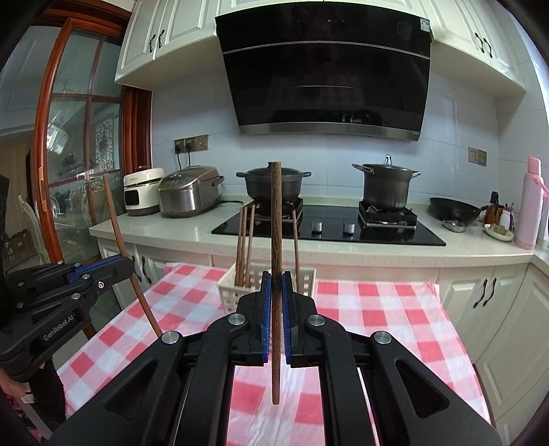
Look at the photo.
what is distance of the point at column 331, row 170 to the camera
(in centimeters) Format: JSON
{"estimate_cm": 104.5}
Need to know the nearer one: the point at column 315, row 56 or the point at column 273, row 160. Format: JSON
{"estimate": "point at column 315, row 56"}
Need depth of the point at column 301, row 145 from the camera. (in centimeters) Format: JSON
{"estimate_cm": 103.8}
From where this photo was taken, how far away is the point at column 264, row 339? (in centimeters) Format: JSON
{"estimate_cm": 7.2}
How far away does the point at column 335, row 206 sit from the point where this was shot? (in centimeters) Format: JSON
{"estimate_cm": 100.7}
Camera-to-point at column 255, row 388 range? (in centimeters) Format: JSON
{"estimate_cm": 26.6}
